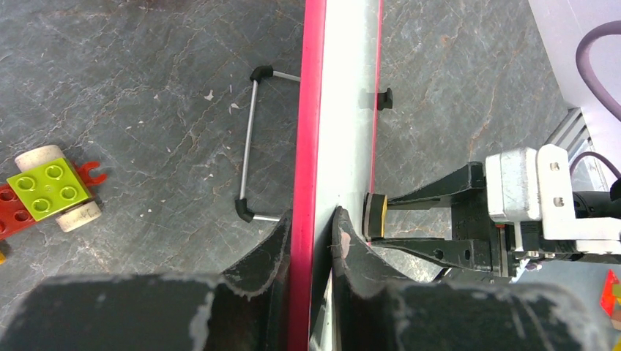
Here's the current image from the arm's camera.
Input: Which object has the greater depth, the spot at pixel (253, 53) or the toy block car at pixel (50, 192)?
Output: the spot at pixel (253, 53)
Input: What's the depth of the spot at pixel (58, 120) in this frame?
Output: about 24.5 centimetres
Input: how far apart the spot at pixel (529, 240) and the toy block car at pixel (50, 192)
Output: about 31.6 centimetres
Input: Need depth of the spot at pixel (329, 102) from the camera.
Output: about 10.9 centimetres
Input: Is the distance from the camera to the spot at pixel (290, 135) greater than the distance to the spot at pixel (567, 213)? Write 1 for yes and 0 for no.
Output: 1
